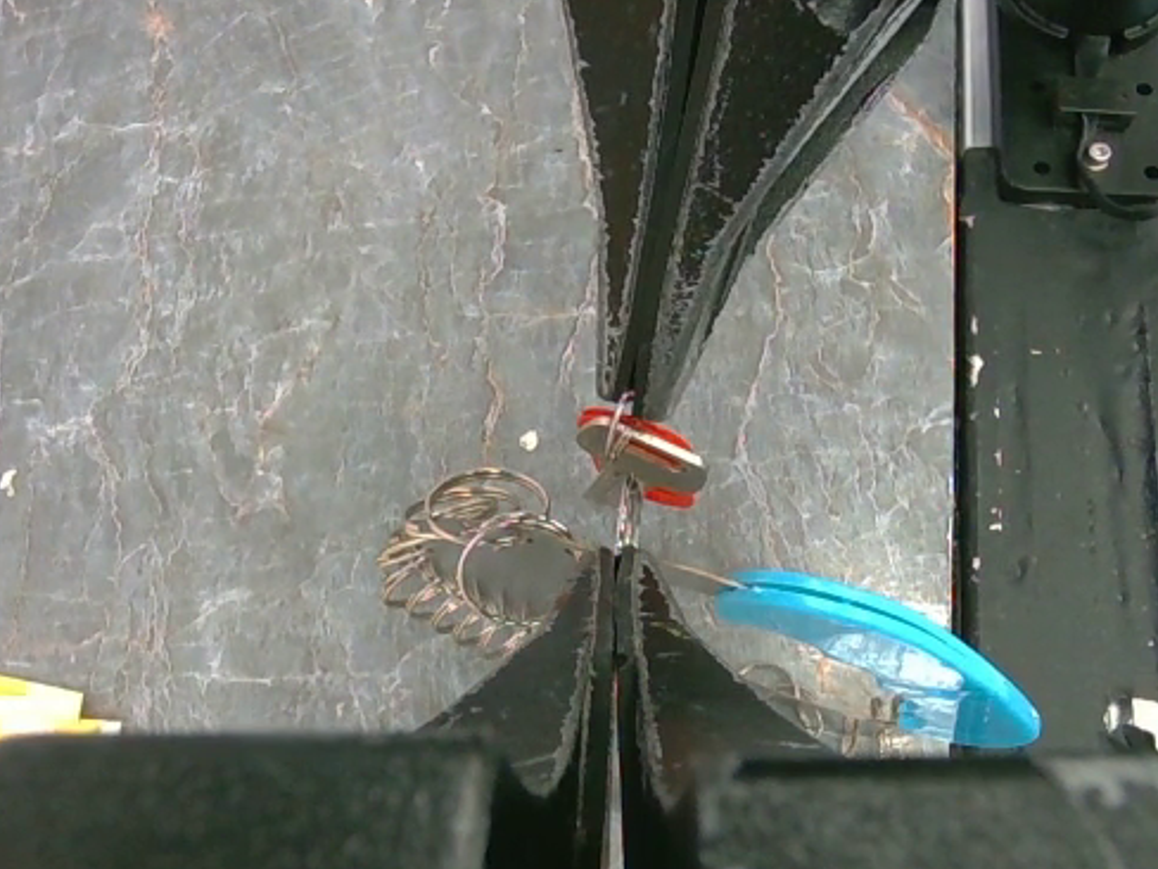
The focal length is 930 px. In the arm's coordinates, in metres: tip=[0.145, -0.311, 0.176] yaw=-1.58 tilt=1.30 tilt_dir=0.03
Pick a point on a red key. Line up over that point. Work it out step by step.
Red key: at (641, 449)
Where the gripper would land: (686, 718)
Offset right in the picture: about 0.005 m (as if seen from straight overhead; perspective puts the point's pixel left of the landing spot)
Offset up in the picture: about 0.017 m
Picture right, in the arm's axes = (cos(yaw), sin(yaw)) = (cos(-1.58), sin(-1.58)) = (-0.009, -1.000)
Picture up, in the arm's axes = (-sin(yaw), cos(yaw)) = (1.000, -0.009)
Move = offset right * picture right + offset up * picture up = 0.005 * (-0.009, -1.000) + 0.017 * (1.000, -0.009) = (0.017, -0.005) m
Target = tip + move = (0.145, -0.311) + (0.017, -0.005) = (0.162, -0.316) m
Length of the move = sqrt(0.017^2 + (-0.005)^2) = 0.018 m
Lined up before moving (within 0.02 m)? 0.018 < 0.02, so yes
